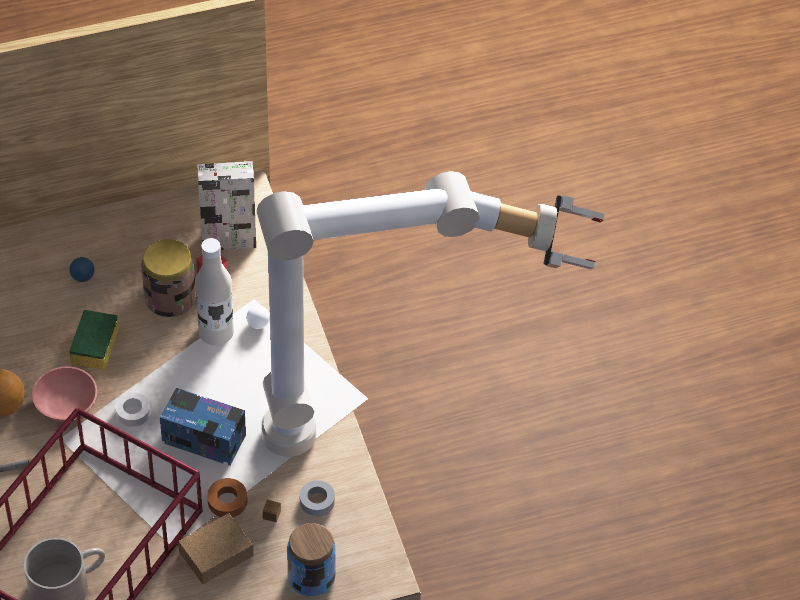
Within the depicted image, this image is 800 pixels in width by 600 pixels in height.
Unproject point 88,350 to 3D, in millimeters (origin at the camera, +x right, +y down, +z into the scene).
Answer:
(-518, 84, 3853)

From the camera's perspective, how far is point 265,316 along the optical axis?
391.0 centimetres

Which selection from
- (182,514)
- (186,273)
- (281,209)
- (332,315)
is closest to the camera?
(281,209)

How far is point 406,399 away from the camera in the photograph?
15.795 ft

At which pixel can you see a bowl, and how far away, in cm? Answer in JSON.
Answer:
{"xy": [64, 392], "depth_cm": 383.9}

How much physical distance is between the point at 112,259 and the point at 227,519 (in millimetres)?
594

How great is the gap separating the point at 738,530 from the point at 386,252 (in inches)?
39.21

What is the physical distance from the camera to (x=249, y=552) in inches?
143.50

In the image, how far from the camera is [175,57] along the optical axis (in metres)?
3.86

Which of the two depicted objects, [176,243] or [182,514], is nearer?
[182,514]

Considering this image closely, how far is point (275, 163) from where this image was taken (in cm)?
520.1

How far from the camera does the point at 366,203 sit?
11.285ft

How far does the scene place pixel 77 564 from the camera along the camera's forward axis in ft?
11.86

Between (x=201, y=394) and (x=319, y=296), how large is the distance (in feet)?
3.77

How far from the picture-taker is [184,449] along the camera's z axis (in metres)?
3.78

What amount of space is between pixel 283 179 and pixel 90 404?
1454mm

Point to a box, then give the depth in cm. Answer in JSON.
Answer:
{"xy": [227, 204], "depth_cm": 394.1}

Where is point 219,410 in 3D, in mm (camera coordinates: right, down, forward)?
(-292, 179, 3741)

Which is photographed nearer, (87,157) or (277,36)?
(87,157)
